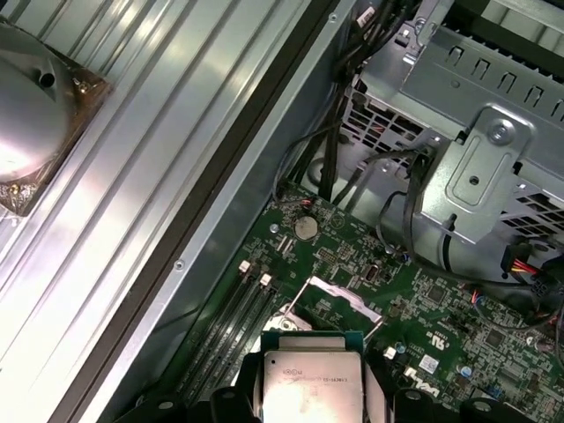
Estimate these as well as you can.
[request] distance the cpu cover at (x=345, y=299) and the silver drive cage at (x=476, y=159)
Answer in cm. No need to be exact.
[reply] 15cm
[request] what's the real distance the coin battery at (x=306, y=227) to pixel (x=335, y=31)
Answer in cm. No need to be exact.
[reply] 17cm
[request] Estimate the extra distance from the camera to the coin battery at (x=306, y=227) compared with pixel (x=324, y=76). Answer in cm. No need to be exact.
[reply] 4cm
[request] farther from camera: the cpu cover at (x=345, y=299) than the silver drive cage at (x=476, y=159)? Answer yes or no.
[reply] yes
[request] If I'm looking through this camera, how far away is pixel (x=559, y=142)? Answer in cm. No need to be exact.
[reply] 22cm
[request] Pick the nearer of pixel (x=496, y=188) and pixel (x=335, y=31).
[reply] pixel (x=335, y=31)
